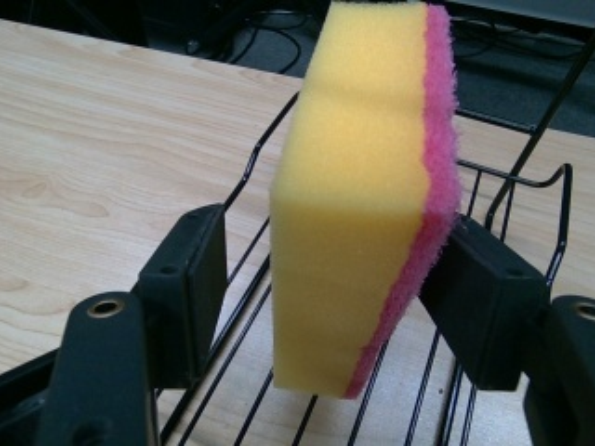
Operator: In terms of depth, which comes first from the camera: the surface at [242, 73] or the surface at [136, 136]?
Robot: the surface at [136, 136]
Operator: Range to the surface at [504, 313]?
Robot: about 0.076 meters
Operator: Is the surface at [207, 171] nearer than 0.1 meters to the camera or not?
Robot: no
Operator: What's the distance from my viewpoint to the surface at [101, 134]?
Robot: about 0.293 meters
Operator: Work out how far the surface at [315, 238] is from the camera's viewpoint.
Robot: about 0.074 meters
